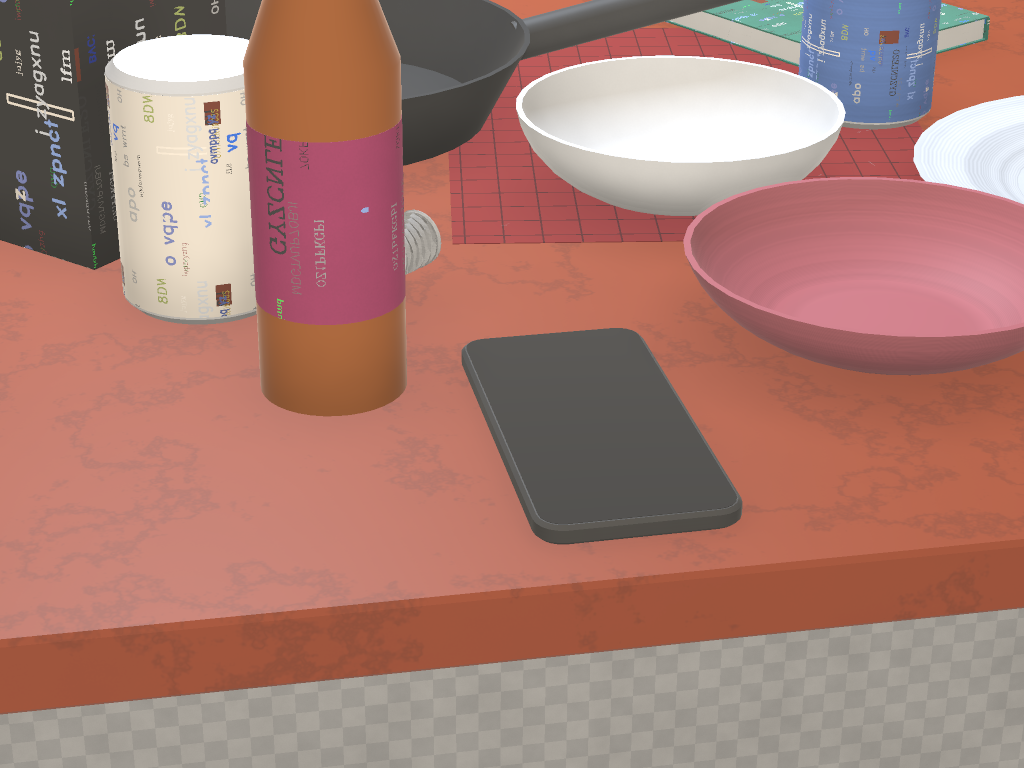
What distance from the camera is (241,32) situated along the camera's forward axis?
1.230 metres

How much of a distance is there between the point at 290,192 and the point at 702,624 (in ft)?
0.738

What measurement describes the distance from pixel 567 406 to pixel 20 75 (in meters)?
0.308

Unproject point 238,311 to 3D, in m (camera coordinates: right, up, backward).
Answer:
(-0.119, 0.031, -0.910)

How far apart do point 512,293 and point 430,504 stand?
19.4 cm

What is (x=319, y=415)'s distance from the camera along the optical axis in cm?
83.5

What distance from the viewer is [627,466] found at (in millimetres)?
781

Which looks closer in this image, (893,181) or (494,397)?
(494,397)

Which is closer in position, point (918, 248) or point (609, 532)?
point (609, 532)

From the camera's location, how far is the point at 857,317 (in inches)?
35.90

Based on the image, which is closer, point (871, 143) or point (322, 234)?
point (322, 234)

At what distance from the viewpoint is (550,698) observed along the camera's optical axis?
1944 mm

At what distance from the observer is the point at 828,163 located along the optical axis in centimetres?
109.4

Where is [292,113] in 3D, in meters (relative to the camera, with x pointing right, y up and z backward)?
(-0.082, 0.101, -0.780)

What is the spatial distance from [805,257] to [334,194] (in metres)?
0.256

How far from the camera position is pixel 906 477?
31.15 inches

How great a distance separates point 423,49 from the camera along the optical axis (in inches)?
48.19

